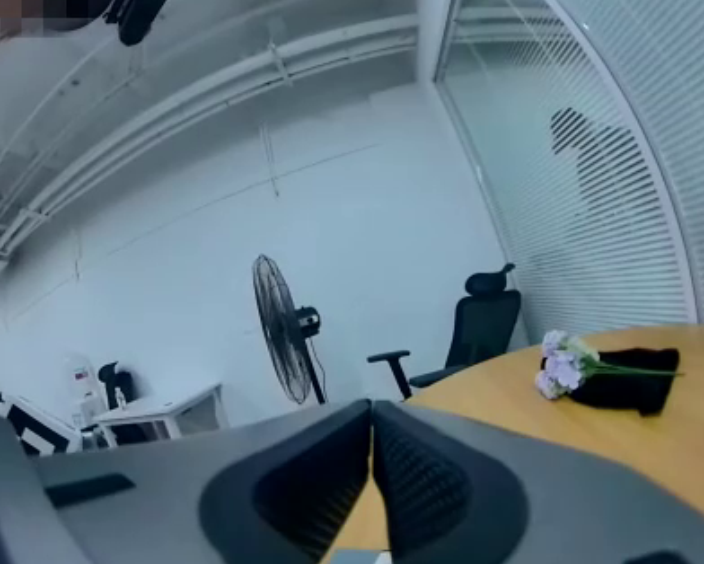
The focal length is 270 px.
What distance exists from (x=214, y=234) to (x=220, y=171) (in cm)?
52.9

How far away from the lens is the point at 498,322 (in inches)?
46.46

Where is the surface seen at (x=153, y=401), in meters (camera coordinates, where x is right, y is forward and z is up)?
(-1.551, 1.788, -0.939)

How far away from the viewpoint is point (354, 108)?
6.251 feet

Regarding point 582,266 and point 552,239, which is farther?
point 552,239

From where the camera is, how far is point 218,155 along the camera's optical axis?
2.018m

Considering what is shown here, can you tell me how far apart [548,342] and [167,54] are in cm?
296.0

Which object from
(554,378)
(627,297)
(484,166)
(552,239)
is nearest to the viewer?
(554,378)

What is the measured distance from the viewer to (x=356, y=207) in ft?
6.085

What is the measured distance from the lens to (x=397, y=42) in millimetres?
1514

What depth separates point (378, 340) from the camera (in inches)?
70.97

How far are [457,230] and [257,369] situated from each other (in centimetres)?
174.1

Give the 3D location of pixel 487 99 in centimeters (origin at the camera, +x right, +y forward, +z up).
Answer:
(69.9, 112.3, 95.6)

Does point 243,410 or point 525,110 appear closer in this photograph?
point 525,110

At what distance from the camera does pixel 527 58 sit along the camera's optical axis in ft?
2.369

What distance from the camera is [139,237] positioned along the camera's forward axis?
2076mm

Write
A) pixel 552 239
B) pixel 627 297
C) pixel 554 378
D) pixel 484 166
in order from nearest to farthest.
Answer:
pixel 554 378
pixel 627 297
pixel 552 239
pixel 484 166

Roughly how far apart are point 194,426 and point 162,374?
23.59 inches

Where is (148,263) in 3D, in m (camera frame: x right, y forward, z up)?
(-1.766, 2.054, 0.140)

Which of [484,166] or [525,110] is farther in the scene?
[484,166]

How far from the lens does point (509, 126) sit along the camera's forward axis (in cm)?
104.3

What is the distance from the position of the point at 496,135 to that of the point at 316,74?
5.526 feet

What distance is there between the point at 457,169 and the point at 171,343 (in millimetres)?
2620
